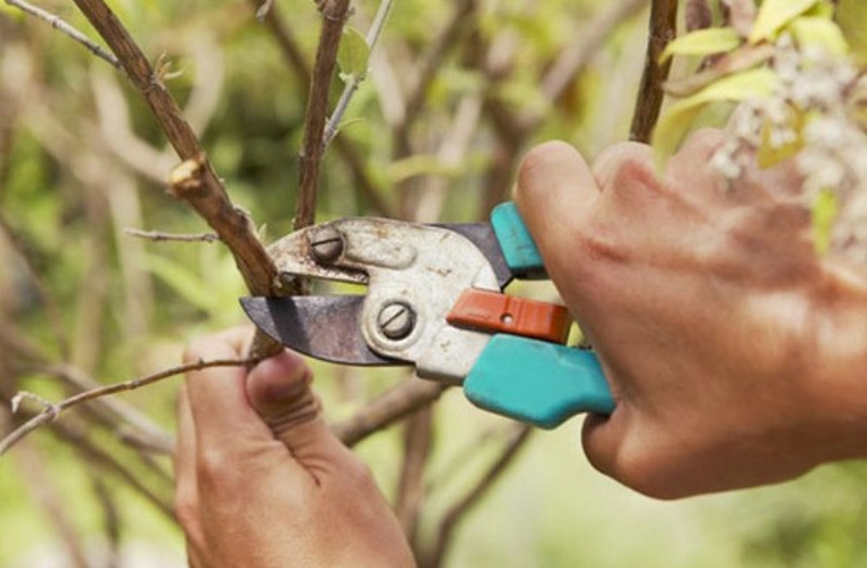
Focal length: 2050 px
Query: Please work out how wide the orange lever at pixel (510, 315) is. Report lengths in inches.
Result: 0.5 inches.
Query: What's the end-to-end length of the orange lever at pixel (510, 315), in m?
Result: 0.040 metres.
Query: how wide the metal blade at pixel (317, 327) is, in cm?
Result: 2.1 centimetres.
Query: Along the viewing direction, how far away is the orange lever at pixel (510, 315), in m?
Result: 0.688 metres.
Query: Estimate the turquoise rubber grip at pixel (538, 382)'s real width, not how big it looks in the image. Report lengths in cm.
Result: 2.7 centimetres.
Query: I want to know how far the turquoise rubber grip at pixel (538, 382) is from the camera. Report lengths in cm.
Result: 67.0 centimetres.
